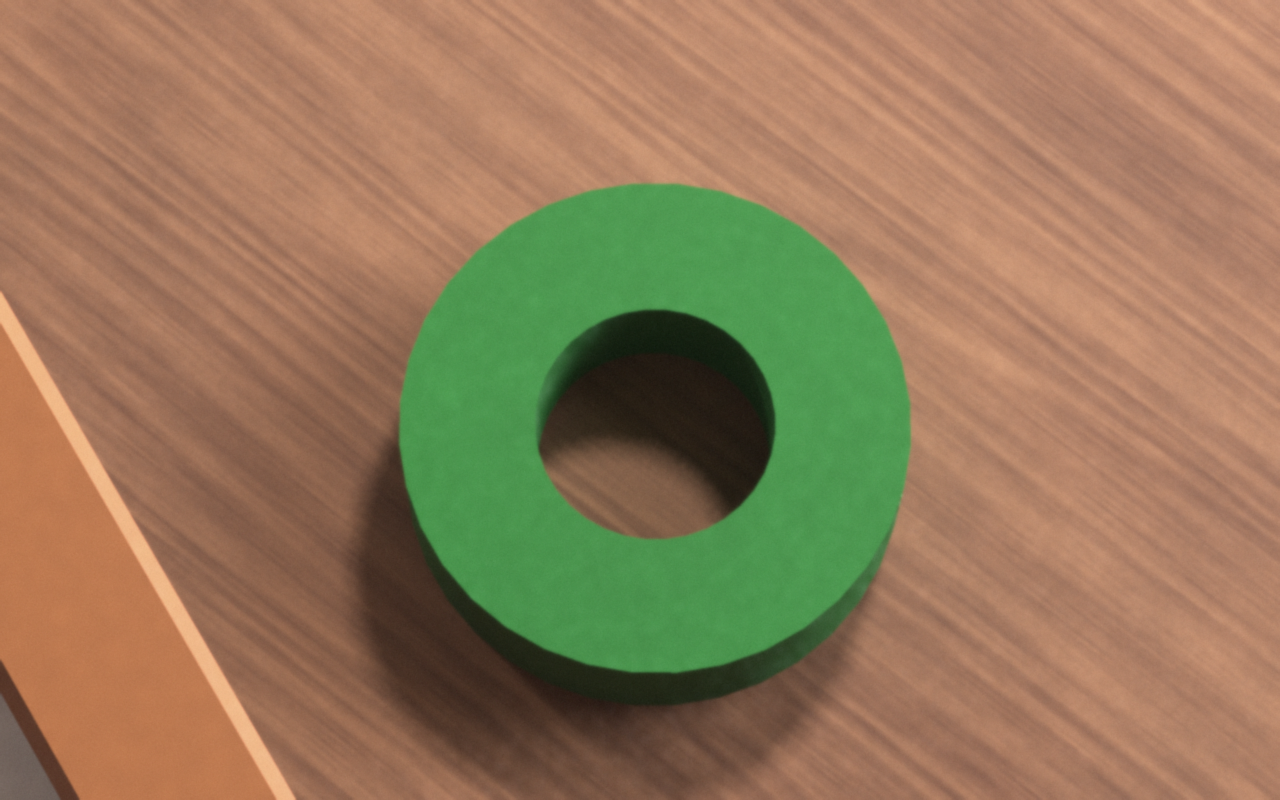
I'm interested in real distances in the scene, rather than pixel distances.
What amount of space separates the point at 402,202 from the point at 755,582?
3.12 inches

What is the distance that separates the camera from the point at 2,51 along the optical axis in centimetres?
58.1

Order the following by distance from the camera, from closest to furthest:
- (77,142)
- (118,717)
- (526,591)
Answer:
(118,717) < (526,591) < (77,142)

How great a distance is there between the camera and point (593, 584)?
539mm

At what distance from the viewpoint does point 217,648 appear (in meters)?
0.56

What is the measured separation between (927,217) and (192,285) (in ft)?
0.34

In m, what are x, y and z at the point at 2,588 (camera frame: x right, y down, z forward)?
(-0.038, 0.011, 0.247)

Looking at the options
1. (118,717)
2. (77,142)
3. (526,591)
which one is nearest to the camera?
(118,717)

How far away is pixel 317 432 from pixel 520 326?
0.04 metres

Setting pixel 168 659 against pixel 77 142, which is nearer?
pixel 168 659

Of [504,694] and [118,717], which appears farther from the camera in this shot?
[504,694]

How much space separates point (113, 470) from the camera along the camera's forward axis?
56.3cm

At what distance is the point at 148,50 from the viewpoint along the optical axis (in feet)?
1.91

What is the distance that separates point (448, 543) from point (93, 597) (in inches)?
11.58

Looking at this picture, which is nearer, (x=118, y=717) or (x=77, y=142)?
(x=118, y=717)

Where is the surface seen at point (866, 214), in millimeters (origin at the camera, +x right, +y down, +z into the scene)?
(32, -26, 575)

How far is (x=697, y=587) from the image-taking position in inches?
21.21

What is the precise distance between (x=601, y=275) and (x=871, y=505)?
0.05 meters

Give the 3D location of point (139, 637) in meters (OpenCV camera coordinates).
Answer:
(-0.030, 0.014, 0.246)

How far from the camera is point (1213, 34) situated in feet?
1.91

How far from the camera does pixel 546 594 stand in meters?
0.54

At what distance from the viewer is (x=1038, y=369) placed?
56.8 centimetres

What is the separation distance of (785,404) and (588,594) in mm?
37
